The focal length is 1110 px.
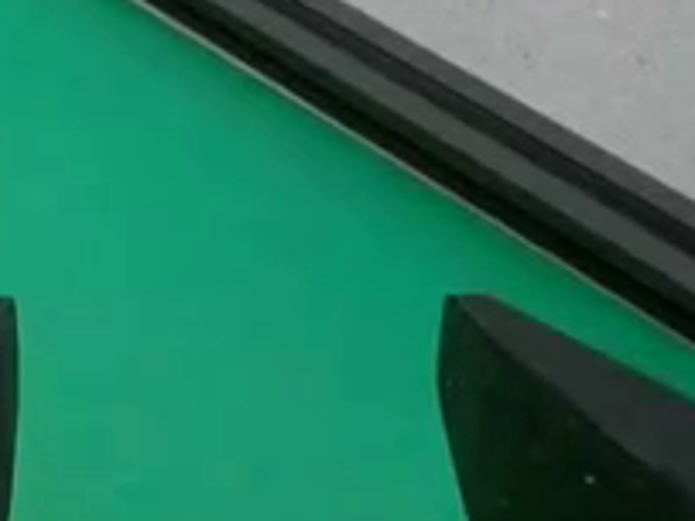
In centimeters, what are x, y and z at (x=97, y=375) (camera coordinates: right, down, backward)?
(-5.8, 2.6, -25.2)

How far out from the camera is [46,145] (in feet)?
0.907

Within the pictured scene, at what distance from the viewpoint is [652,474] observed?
77 millimetres

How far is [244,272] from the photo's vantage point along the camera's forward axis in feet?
0.867

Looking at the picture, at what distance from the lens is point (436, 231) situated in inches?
10.66

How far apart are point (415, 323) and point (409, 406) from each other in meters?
0.019

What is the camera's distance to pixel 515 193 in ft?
0.870

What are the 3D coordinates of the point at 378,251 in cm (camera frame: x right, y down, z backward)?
(0.6, -0.2, -26.8)

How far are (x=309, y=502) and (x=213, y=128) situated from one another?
0.315ft

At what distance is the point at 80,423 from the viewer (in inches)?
9.71

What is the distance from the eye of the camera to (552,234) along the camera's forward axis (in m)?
0.267

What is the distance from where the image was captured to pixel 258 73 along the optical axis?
285mm

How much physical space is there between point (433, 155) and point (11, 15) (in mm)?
121

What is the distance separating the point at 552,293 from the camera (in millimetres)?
265

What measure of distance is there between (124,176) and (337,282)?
59 mm

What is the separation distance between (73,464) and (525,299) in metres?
0.108

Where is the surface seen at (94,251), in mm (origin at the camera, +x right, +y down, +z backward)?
(-62, -2, -264)

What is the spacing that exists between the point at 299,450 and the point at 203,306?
40 millimetres

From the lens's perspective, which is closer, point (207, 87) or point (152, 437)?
point (152, 437)
